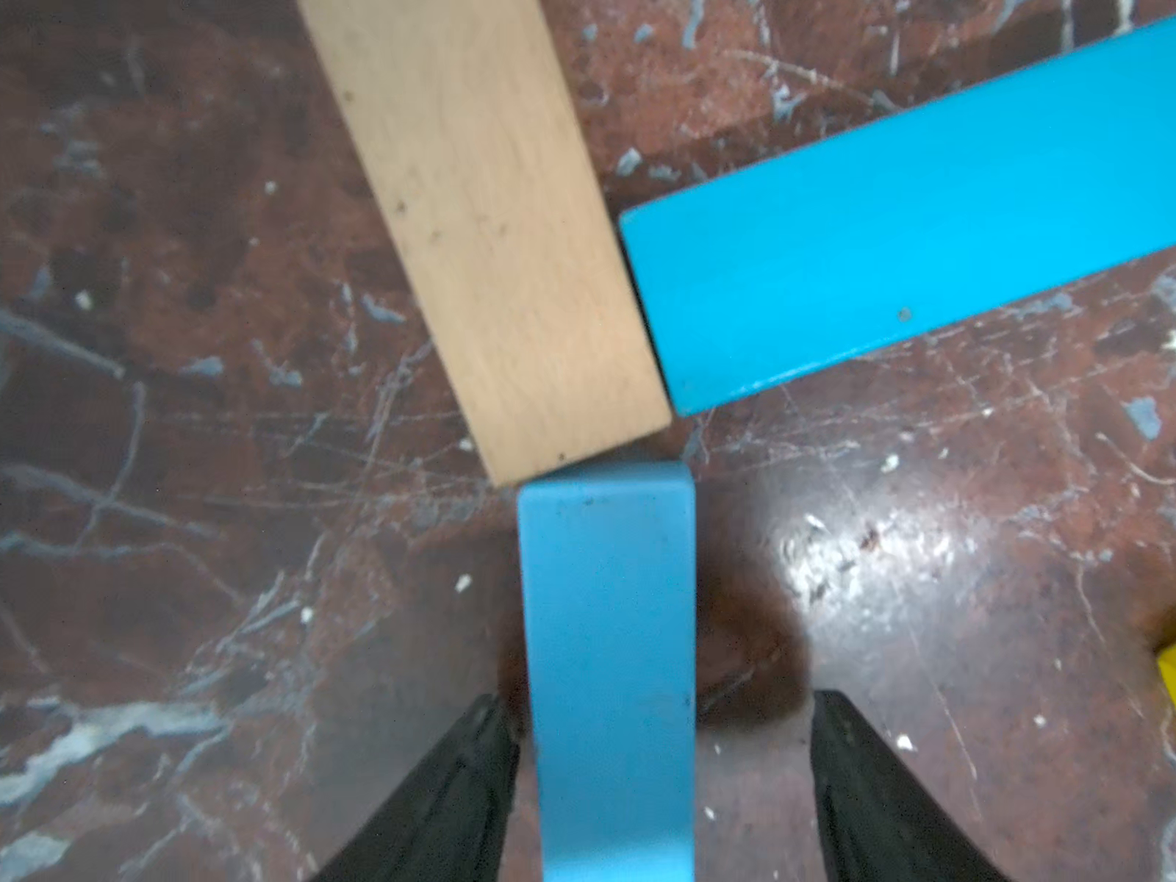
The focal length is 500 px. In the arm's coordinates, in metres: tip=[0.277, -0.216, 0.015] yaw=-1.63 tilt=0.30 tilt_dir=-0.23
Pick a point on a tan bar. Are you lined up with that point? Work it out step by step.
Tan bar: pixel (482, 231)
Spot straight below the gripper: (658, 717)
Offset right in the image ≈ -0.025 m
Offset up in the image ≈ 0.082 m
Image right, in the arm's axes = (cos(yaw), sin(yaw)) = (cos(-1.63), sin(-1.63)) = (-0.059, -0.998)
Image up, in the arm's axes = (-sin(yaw), cos(yaw)) = (0.998, -0.059)
Move = offset right × image right + offset up × image up = -0.025 × (-0.059, -0.998) + 0.082 × (0.998, -0.059) = (0.083, 0.020) m
Goal = tip + move = (0.277, -0.216) + (0.083, 0.020) = (0.360, -0.196) m
Distance to move = √(0.083² + 0.020²) = 0.085 m
Lined up (within 0.02 m)? 0.085 ≥ 0.02, so no
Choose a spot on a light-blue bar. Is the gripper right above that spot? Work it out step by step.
Light-blue bar: pixel (608, 671)
Spot straight below the gripper: (658, 717)
Offset right in the image ≈ -0.009 m
Offset up in the image ≈ 0.015 m
Image right, in the arm's axes = (cos(yaw), sin(yaw)) = (cos(-1.63), sin(-1.63)) = (-0.059, -0.998)
Image up, in the arm's axes = (-sin(yaw), cos(yaw)) = (0.998, -0.059)
Move = offset right × image right + offset up × image up = -0.009 × (-0.059, -0.998) + 0.015 × (0.998, -0.059) = (0.016, 0.008) m
Goal = tip + move = (0.277, -0.216) + (0.016, 0.008) = (0.293, -0.208) m
Distance to move = √(0.016² + 0.008²) = 0.018 m
Lined up (within 0.02 m)? 0.018 < 0.02, so yes
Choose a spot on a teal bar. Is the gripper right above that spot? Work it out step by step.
Teal bar: pixel (925, 214)
Spot straight below the gripper: (658, 717)
Offset right in the image ≈ 0.039 m
Offset up in the image ≈ 0.084 m
Image right, in the arm's axes = (cos(yaw), sin(yaw)) = (cos(-1.63), sin(-1.63)) = (-0.059, -0.998)
Image up, in the arm's axes = (-sin(yaw), cos(yaw)) = (0.998, -0.059)
Move = offset right × image right + offset up × image up = 0.039 × (-0.059, -0.998) + 0.084 × (0.998, -0.059) = (0.082, -0.044) m
Goal = tip + move = (0.277, -0.216) + (0.082, -0.044) = (0.359, -0.260) m
Distance to move = √(0.082² + (-0.044)²) = 0.093 m
Lined up (within 0.02 m)? 0.093 ≥ 0.02, so no
